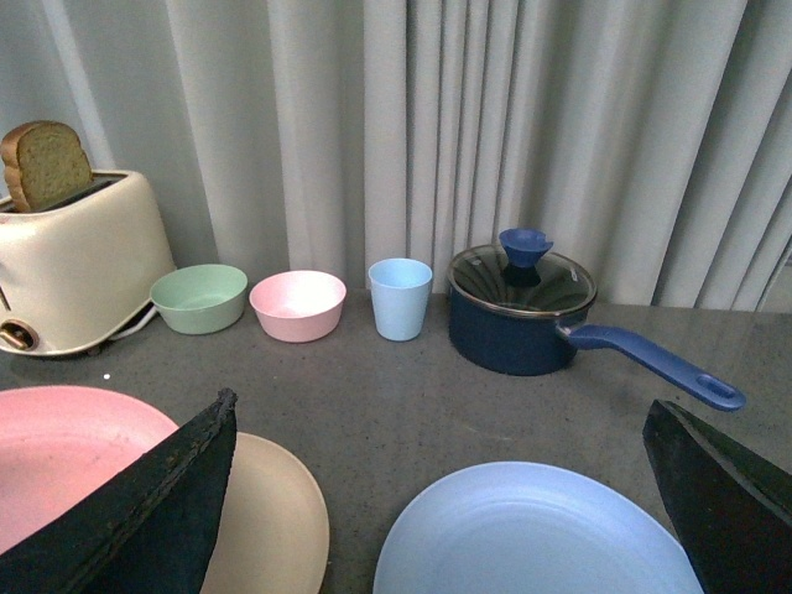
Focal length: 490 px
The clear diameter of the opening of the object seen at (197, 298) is 115mm.
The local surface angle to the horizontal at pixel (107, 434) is 60°.
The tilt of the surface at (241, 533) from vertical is 87°.
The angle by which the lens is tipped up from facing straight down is 60°.
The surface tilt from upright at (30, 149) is 5°.
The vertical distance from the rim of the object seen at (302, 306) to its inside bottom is 37mm.
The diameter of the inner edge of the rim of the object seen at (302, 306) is 112mm.
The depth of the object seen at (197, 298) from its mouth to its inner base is 35mm.
